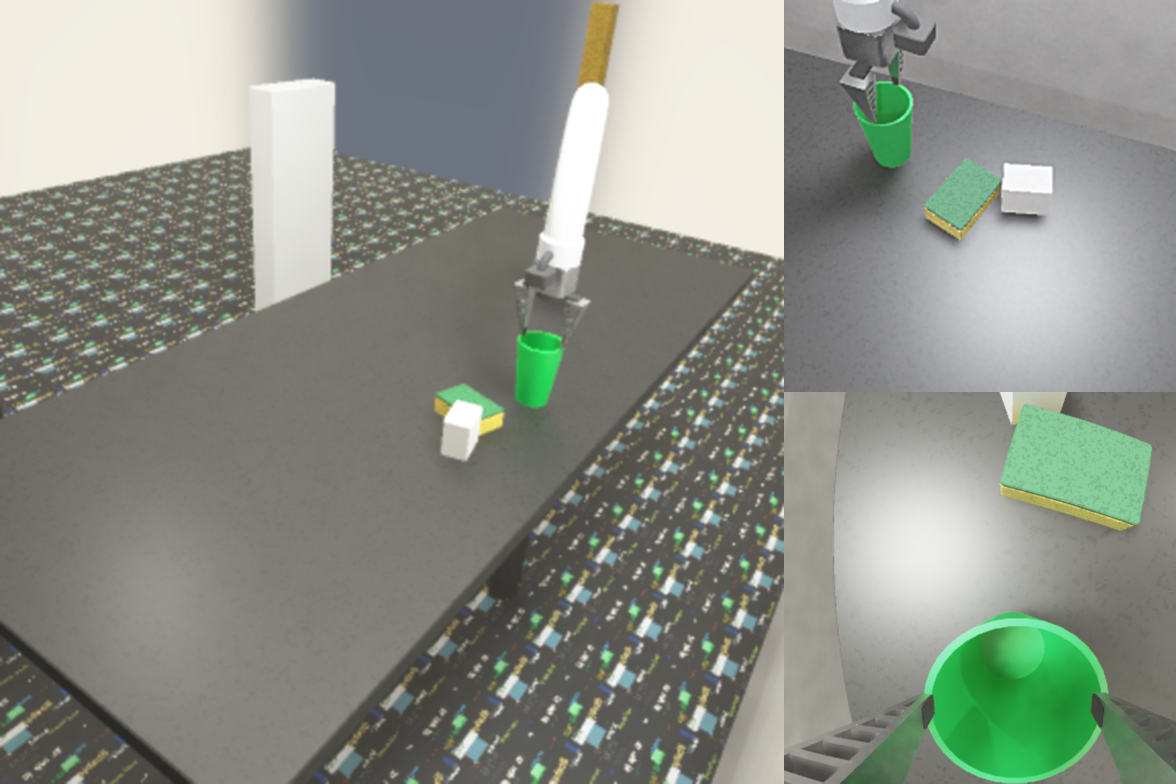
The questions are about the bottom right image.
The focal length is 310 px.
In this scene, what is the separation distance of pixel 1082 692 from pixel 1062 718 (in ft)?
0.068

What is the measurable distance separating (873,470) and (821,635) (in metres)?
0.646

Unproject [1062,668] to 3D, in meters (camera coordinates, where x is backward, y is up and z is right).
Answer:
(-0.177, -0.048, 0.049)

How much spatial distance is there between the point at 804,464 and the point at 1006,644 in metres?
0.721

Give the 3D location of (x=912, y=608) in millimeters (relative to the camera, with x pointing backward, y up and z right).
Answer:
(-235, -16, -52)

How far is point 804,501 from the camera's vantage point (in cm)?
66.5

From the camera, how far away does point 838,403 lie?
768 millimetres

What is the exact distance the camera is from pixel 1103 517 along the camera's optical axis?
19.7 centimetres

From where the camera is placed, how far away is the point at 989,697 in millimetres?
191

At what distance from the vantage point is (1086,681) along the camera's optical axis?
0.133 metres

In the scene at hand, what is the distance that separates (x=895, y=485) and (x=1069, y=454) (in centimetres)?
13.5

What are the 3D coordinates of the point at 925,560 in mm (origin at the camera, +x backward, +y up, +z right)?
(-233, 21, -42)

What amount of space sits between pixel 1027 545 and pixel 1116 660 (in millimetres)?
116

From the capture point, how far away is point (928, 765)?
242mm

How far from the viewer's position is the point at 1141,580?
219 mm

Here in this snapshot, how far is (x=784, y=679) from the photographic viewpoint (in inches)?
22.36

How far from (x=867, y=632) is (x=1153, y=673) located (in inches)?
9.42

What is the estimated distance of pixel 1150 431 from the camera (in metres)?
0.212
